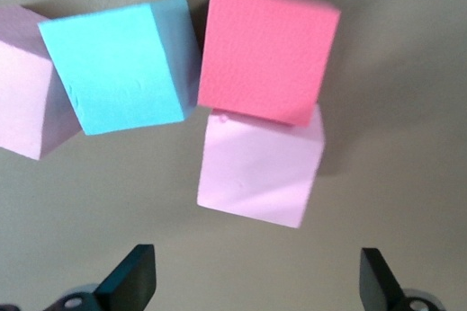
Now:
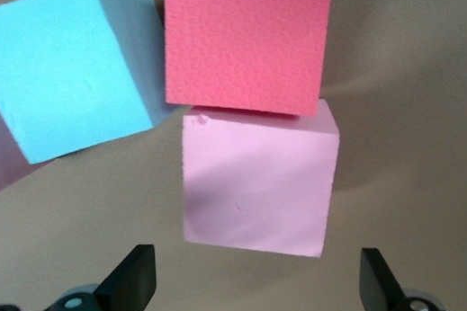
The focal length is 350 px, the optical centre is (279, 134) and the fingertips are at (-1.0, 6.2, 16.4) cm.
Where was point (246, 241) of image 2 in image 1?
[243, 210]
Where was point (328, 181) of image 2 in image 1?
[311, 175]
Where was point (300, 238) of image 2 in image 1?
[285, 214]
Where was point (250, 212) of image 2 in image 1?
[249, 190]
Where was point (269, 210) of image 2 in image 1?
[264, 190]
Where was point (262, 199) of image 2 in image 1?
[260, 182]
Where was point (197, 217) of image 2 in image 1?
[209, 190]
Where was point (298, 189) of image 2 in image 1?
[287, 178]
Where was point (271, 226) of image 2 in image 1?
[264, 202]
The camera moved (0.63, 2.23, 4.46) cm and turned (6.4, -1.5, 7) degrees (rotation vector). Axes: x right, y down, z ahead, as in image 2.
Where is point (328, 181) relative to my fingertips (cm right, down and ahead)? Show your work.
Match in image 1: (311, 175)
Lens distortion: small
Corrected for the turn = (311, 175) rotated by (-6.4, 1.5, -7) degrees = (328, 211)
Parallax in y = 211 − 181 = 30 px
Pixels from centre = 211 − 134 = 77 px
Depth = (focal length × move down − pixels from centre × move ahead) ÷ parallax = (350 × 2.23 − 77 × 4.46) ÷ 30 = (780.5 − 343.42) ÷ 30 = 437.08 ÷ 30 = 14.6 cm
Right of the camera = (x − centre x) × depth ÷ focal length = (328 − 279) × 14.6 ÷ 350 = 2.0 cm
Down from the camera = (y − centre y) × depth ÷ focal length = (181 − 134) × 14.6 ÷ 350 = 2.0 cm
From the fingertips = (right, down, depth) − fingertips = (2.0, 2.0, 14.6) − (-1.0, 6.2, 16.4) = (3.0, -4.2, -1.8) cm
Would the fingertips close on that exact spot? no
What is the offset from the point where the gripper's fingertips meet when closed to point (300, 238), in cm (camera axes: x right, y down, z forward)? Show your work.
Match in image 1: (285, 214)
Lens distortion: small
Corrected for the turn = (285, 214) rotated by (-6.4, 1.5, -7) degrees = (307, 254)
Parallax in y = 254 − 238 = 16 px
Pixels from centre = 254 − 134 = 120 px
Depth = (focal length × move down − pixels from centre × move ahead) ÷ parallax = (350 × 2.23 − 120 × 4.46) ÷ 16 = (780.5 − 535.2) ÷ 16 = 245.3 ÷ 16 = 15.3 cm
Right of the camera = (x − centre x) × depth ÷ focal length = (300 − 279) × 15.3 ÷ 350 = 0.9 cm
Down from the camera = (y − centre y) × depth ÷ focal length = (238 − 134) × 15.3 ÷ 350 = 4.5 cm
From the fingertips = (right, down, depth) − fingertips = (0.9, 4.5, 15.3) − (-1.0, 6.2, 16.4) = (1.9, -1.7, -1.1) cm
Would the fingertips close on that exact spot? maybe
